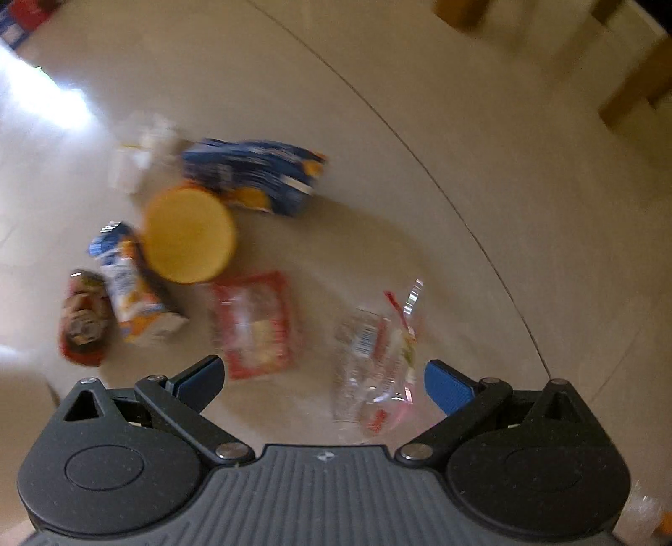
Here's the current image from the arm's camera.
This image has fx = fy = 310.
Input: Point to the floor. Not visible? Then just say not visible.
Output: <420, 210>
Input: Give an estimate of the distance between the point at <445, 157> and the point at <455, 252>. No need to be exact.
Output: I'd say 10cm.
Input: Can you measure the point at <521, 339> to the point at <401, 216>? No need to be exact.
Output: Looks like 16cm.
